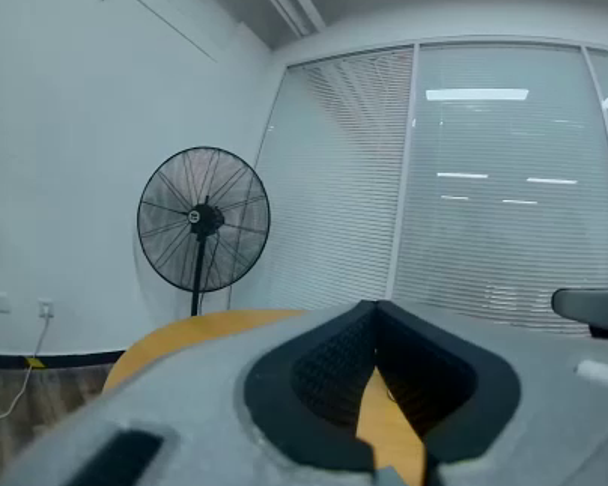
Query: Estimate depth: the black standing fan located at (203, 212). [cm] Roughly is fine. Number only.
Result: 130
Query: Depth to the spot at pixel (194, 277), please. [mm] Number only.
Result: 1370
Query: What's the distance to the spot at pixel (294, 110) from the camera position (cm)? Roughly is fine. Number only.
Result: 153
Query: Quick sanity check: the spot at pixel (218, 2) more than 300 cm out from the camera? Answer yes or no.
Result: No.
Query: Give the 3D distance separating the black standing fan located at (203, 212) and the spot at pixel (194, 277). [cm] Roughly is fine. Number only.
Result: 38
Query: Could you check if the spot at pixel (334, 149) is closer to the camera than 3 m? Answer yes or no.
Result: Yes.
